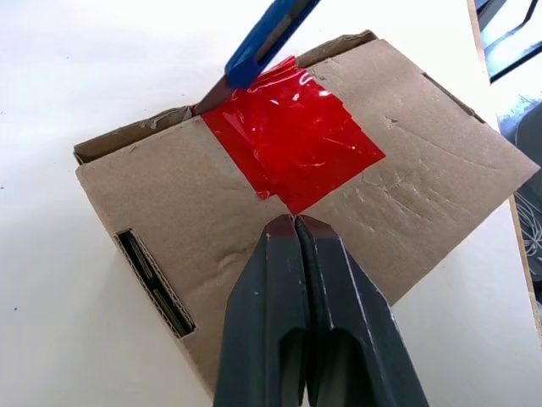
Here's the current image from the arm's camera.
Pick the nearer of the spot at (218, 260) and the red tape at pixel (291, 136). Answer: spot at (218, 260)
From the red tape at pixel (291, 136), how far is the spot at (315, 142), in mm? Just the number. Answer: 9
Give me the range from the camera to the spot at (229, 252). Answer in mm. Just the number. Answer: 96
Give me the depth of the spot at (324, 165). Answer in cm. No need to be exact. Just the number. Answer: 12
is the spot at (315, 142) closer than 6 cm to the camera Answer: no
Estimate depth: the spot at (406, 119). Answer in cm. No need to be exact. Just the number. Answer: 13
